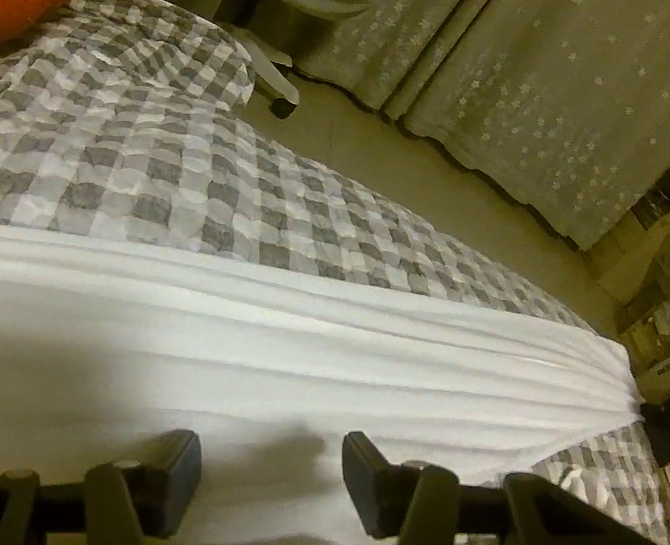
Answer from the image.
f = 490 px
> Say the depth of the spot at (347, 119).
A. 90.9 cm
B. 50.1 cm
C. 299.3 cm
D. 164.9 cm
D
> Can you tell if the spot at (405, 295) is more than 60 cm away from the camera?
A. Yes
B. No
B
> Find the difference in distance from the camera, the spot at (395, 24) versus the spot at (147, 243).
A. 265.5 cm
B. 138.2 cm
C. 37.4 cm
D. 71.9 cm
B
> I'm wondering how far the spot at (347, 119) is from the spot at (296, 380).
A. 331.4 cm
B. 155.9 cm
B
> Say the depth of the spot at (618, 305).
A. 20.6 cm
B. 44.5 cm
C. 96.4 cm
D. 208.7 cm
D
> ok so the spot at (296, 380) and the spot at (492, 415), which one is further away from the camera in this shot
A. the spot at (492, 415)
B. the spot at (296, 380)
A
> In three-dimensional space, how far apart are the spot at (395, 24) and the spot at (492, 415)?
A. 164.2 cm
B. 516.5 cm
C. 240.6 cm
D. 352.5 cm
A
